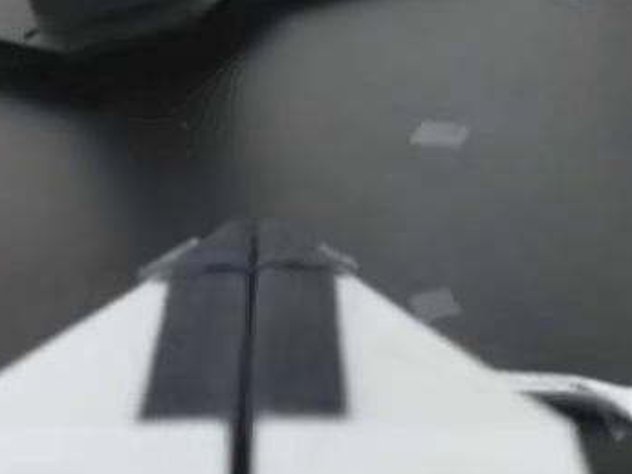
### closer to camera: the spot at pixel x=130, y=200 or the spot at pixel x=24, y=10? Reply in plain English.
The spot at pixel x=130, y=200 is closer.

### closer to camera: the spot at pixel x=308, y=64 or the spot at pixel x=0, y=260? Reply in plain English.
The spot at pixel x=0, y=260 is closer.

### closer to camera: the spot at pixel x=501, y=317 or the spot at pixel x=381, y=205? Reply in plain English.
The spot at pixel x=501, y=317 is closer.

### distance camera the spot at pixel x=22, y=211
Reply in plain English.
The camera is 64.5cm from the spot at pixel x=22, y=211.

